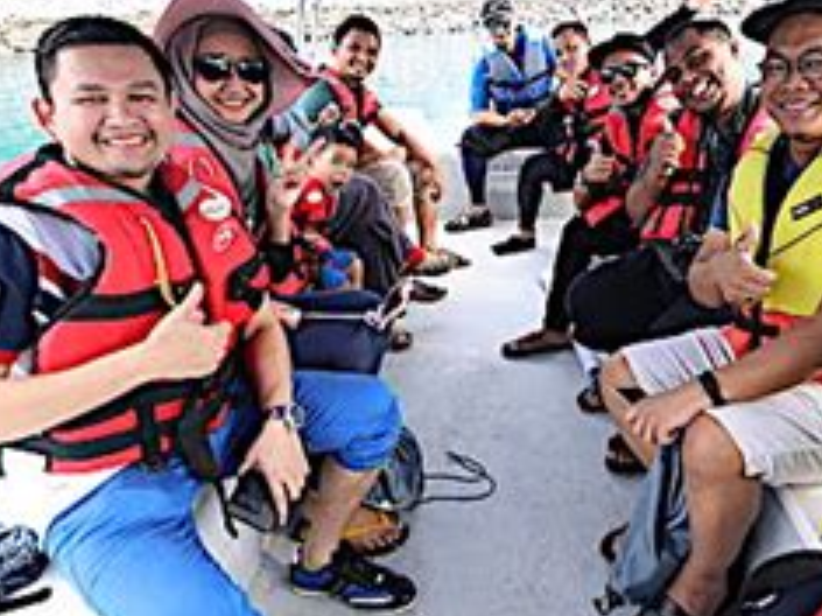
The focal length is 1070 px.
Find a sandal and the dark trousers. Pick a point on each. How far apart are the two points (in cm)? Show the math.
Sandal: at (365, 533), depth ≈ 226.9 cm
Dark trousers: at (634, 299), depth ≈ 264.7 cm
Difference in the image plane ≈ 78.2 cm
Depth difference = 264.7 − 226.9 = 37.8 cm
Total distance = √(difference in the image plane² + depth difference²) = √(78.2² + 37.8²) = 86.9 cm
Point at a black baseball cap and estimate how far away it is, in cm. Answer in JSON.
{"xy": [813, 5], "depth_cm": 189.4}
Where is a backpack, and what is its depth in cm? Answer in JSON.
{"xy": [652, 537], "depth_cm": 196.8}
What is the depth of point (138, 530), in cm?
159.6
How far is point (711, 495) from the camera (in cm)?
185.1
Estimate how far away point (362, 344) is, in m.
2.316
